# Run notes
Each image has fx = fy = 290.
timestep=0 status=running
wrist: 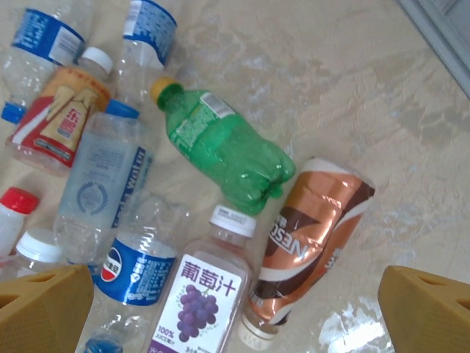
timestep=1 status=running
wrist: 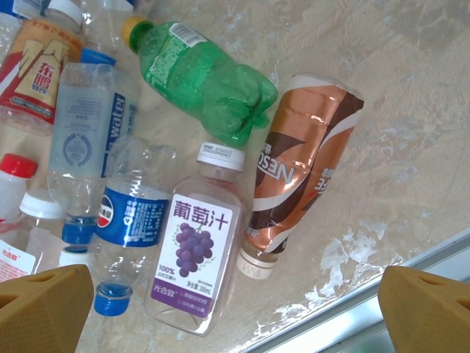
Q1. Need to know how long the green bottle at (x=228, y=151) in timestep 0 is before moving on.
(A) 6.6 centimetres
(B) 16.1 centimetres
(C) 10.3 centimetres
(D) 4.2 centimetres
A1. (B) 16.1 centimetres

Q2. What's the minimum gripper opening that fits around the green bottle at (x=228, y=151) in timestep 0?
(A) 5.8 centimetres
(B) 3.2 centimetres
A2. (A) 5.8 centimetres

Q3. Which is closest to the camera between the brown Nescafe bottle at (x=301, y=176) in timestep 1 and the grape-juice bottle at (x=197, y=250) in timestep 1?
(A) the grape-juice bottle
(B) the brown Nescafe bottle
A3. (B) the brown Nescafe bottle

